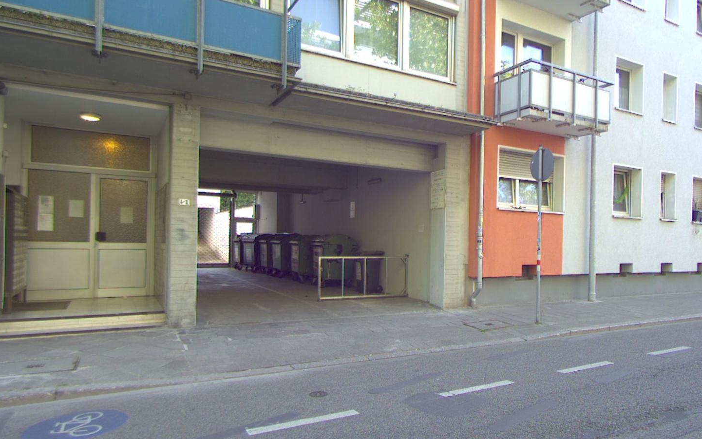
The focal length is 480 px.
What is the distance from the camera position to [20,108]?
8.60m

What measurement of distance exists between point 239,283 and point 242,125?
18.8 ft

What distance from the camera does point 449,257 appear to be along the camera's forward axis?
9.98 meters

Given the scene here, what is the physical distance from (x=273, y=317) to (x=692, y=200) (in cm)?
1318

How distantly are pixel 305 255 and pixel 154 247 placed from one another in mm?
5436

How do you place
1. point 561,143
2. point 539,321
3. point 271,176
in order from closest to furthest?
1. point 539,321
2. point 561,143
3. point 271,176

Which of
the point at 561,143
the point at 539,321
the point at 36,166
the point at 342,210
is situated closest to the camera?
the point at 539,321

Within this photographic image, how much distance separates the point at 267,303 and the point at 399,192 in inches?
170

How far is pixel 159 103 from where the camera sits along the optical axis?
789cm

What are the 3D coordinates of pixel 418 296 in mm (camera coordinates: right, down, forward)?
(1538, 1690, 10747)

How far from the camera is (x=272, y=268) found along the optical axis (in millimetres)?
17112

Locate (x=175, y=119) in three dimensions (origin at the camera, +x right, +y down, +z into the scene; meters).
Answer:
(-2.71, -1.48, 7.77)

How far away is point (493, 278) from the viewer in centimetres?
1051

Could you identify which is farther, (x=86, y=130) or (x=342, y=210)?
(x=342, y=210)

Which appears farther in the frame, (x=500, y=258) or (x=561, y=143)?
(x=561, y=143)

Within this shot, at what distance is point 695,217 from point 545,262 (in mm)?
6692

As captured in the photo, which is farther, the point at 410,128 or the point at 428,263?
the point at 428,263

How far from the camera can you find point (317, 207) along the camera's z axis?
54.9ft

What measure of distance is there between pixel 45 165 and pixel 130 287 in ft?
8.40

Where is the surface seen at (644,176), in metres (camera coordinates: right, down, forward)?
(8.16, -1.16, 12.76)

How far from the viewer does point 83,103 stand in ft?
26.1

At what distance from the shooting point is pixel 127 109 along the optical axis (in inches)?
325

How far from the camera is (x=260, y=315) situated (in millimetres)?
8292
